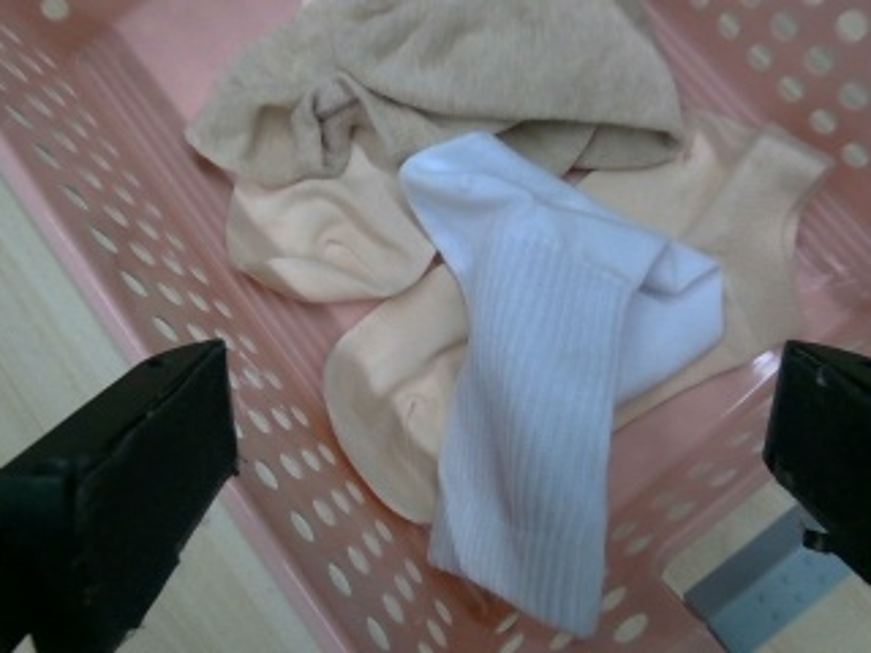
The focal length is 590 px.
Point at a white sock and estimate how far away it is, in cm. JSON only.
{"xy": [567, 273], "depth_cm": 17.7}
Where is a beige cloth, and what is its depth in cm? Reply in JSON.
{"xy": [543, 72], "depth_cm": 19.2}
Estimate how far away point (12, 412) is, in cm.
22.0
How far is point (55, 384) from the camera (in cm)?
22.1
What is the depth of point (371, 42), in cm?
19.8
